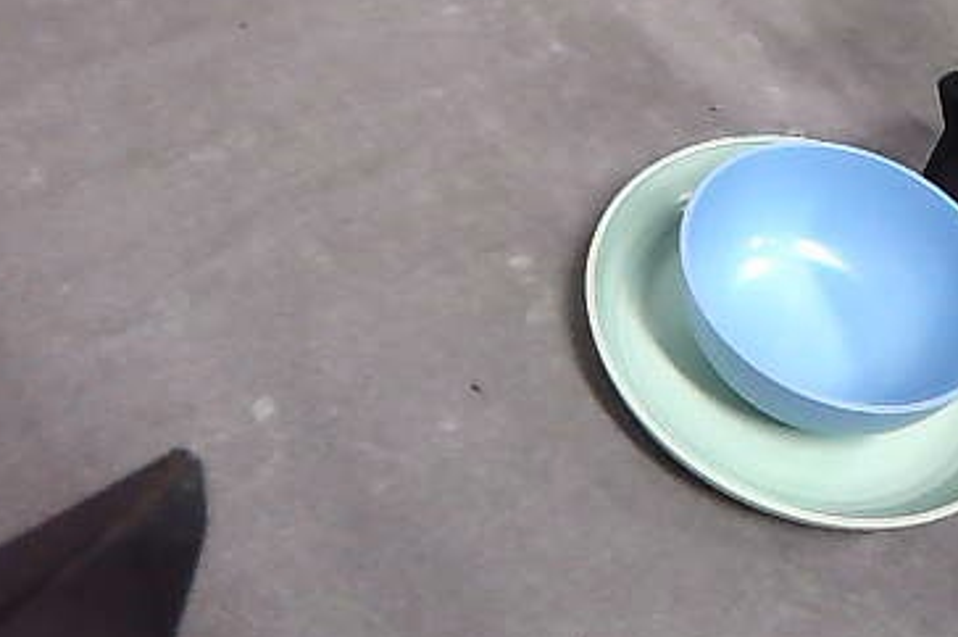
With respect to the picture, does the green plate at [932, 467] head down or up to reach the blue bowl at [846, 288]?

Up

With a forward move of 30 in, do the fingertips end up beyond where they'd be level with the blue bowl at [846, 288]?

Yes

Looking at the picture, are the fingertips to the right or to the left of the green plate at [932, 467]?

Left

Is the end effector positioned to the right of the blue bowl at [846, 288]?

No

